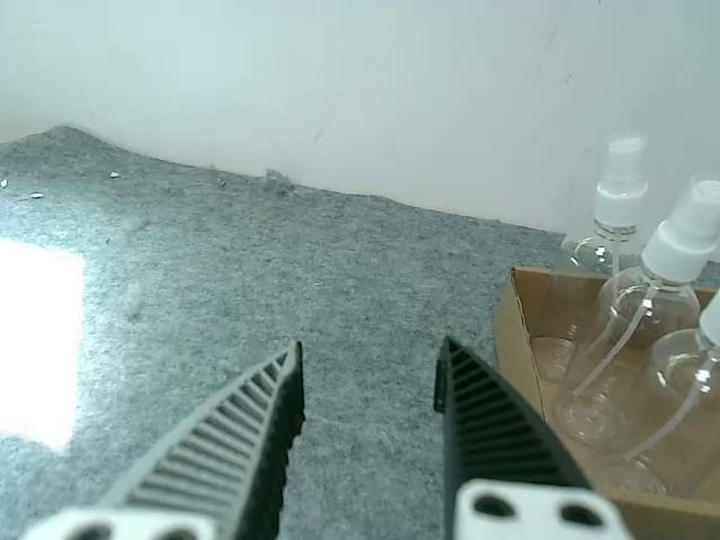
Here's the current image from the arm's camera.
Prompt: Give me the depth of point (398, 183).
1. 1397 mm 2. 2375 mm 3. 821 mm 4. 483 mm
Response: 4

Prompt: So how far away from us is point (488, 145) in this picture?
1. 442 mm 2. 278 mm
Response: 1

Prompt: Please give distance of point (122, 413) from point (488, 145).
1. 728 mm 2. 347 mm
Response: 2

Prompt: If I'm looking through this camera, how far away is point (57, 404)?
1. 171 mm 2. 272 mm
Response: 2

Prompt: Not the pixel distance, the real one: how far is point (111, 167) from point (375, 68)?
1. 525 mm 2. 275 mm
Response: 2

Prompt: What distance is point (375, 68) from the camera at?
1. 3874 mm 2. 1861 mm 3. 894 mm 4. 429 mm
Response: 4

Prompt: Distance, point (57, 404) to point (599, 469)?
1. 525 mm 2. 288 mm
Response: 2

Prompt: Is point (599, 469) or is point (111, 167) the farther one from the camera?
1. point (599, 469) 2. point (111, 167)
Response: 2

